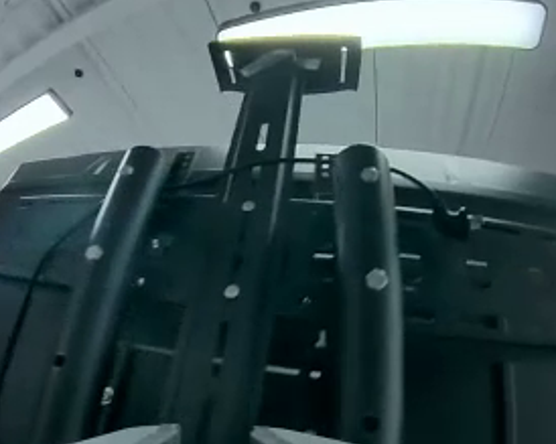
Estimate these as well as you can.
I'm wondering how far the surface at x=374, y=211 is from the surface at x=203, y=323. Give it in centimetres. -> 16 centimetres
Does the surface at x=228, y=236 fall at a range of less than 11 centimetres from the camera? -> no
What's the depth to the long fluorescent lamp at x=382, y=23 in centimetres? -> 101 centimetres
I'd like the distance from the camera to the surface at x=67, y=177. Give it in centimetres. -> 50 centimetres
